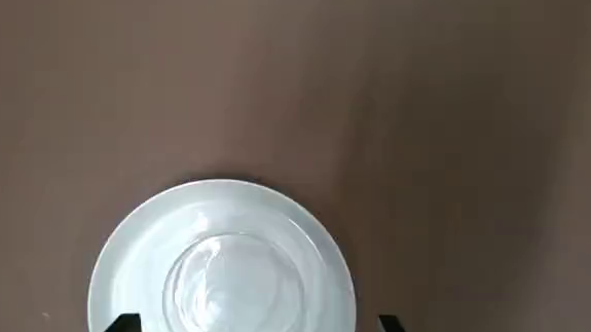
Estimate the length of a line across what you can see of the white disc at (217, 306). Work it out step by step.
Physical size ≈ 18.3 cm
Opposite edges: (88, 306), (355, 306)
Size in pixels = 355 − 88 = 267 px
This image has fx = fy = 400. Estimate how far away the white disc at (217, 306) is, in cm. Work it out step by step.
Distance from the camera = focal length × physical size ÷ size in pixels = 400 × 18.3 ÷ 267 = 27.4 cm
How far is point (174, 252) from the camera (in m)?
0.278
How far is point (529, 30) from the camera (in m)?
0.273
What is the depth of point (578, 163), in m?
0.276
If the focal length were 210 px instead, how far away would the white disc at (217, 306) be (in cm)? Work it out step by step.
Distance from the camera = focal length × physical size ÷ size in pixels = 210 × 18.3 ÷ 267 = 14.4 cm
